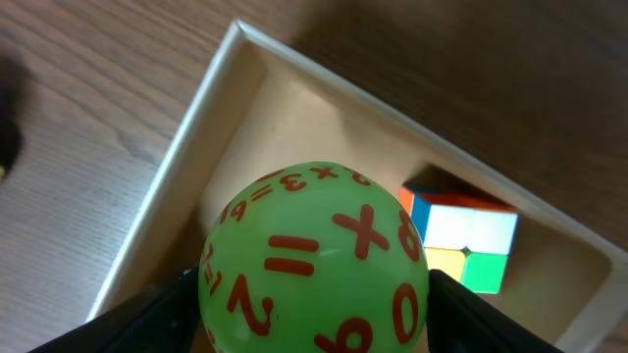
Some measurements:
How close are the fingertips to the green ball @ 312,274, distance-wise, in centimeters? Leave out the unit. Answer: 3
